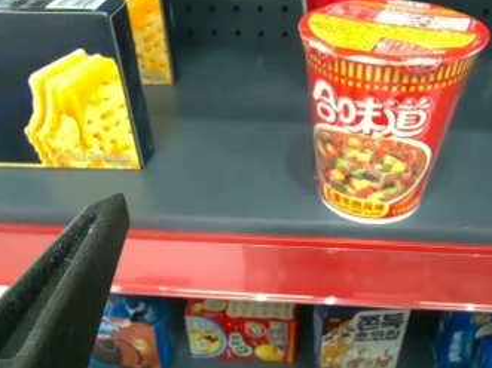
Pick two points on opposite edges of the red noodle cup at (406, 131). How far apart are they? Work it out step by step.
True size ≈ 11.8 cm
Opposite edges: (390, 1), (416, 208)
Apparent size = √((416 - 390)² + (208 - 1)²) = 209 px
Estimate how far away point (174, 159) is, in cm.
33.7
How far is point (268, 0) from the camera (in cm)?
47.3
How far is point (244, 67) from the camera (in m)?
0.454
